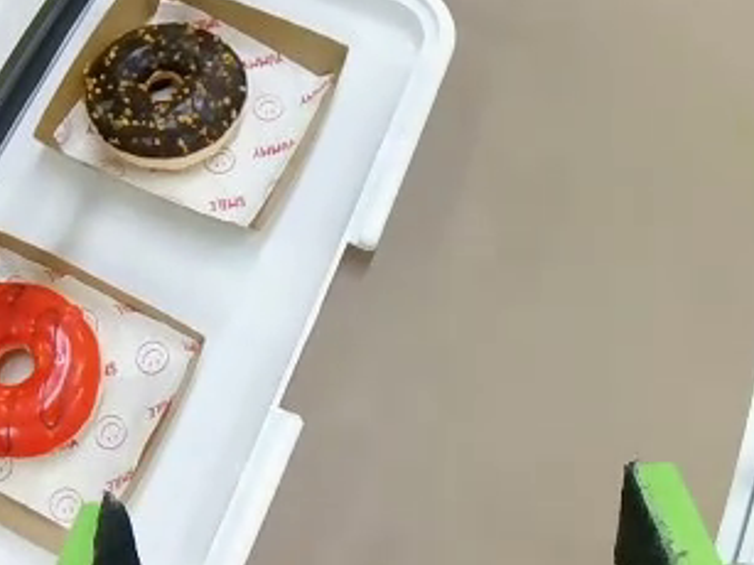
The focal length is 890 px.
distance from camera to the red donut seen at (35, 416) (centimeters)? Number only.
42.4
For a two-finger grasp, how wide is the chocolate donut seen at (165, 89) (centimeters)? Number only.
8.9
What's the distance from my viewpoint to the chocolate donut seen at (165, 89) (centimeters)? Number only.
50.5
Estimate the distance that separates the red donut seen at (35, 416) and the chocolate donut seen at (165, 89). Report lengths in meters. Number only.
0.200
